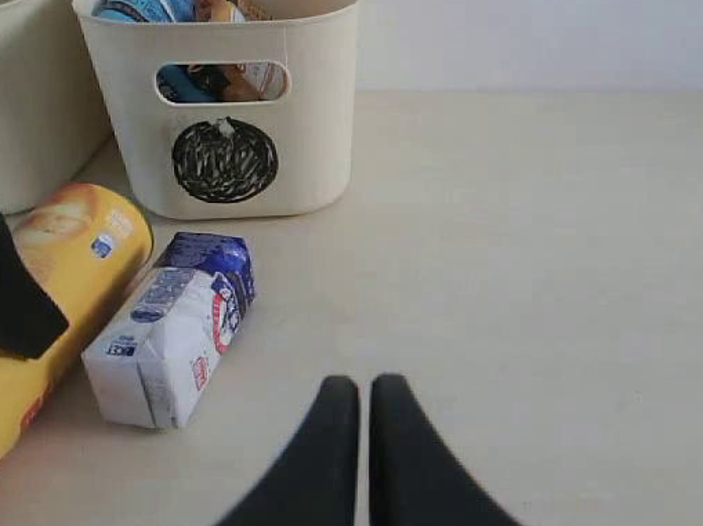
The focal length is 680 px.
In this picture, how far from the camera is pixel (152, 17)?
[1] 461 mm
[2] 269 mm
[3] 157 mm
[1]
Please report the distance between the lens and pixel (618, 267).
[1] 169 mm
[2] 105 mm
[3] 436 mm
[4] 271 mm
[3]
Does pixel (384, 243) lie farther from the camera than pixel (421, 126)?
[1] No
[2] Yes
[1]
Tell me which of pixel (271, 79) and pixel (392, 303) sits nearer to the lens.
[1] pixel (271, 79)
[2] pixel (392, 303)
[2]
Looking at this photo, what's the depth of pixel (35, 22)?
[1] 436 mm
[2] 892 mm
[1]
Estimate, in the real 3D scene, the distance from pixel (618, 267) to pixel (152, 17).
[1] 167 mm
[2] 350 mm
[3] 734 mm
[2]
